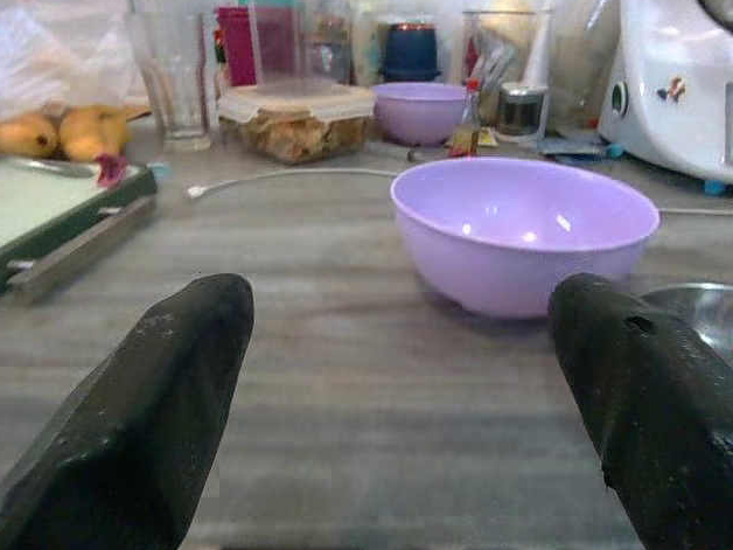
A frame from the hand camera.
I'm trying to figure out if the spot at x=677, y=354 or the lilac bowl near x=522, y=232 is closer to the camera. Which?
[A] the spot at x=677, y=354
[B] the lilac bowl near x=522, y=232
Answer: A
I'm trying to figure out if the spot at x=272, y=227 or the spot at x=288, y=515 is closer to the camera. Which?
[A] the spot at x=288, y=515
[B] the spot at x=272, y=227
Answer: A
I'm trying to figure out if the spot at x=720, y=134 or the spot at x=277, y=416 is closer to the camera. Which?
[A] the spot at x=277, y=416
[B] the spot at x=720, y=134
Answer: A
I'm trying to figure out if the spot at x=84, y=317 or the spot at x=64, y=26 is closer to the camera. Which?
[A] the spot at x=64, y=26
[B] the spot at x=84, y=317
Answer: B
How far apart, point to point, are the lilac bowl near x=522, y=232 and the spot at x=277, y=416?
[A] 33.7 centimetres
[B] 19.1 centimetres
Answer: B
In three-dimensional space, how far apart are the spot at x=288, y=515 and the spot at x=84, y=317?
[A] 17.6 centimetres
[B] 8.6 centimetres
Answer: A
If you measured straight from the spot at x=677, y=354 to the spot at x=720, y=134 with a ruler, what would you get?
[A] 78.1 centimetres
[B] 48.6 centimetres
Answer: B
What's the 3D distance the spot at x=64, y=26 to the spot at x=272, y=227?
[A] 33.5 centimetres
[B] 19.0 centimetres
[C] 58.9 centimetres
Answer: A
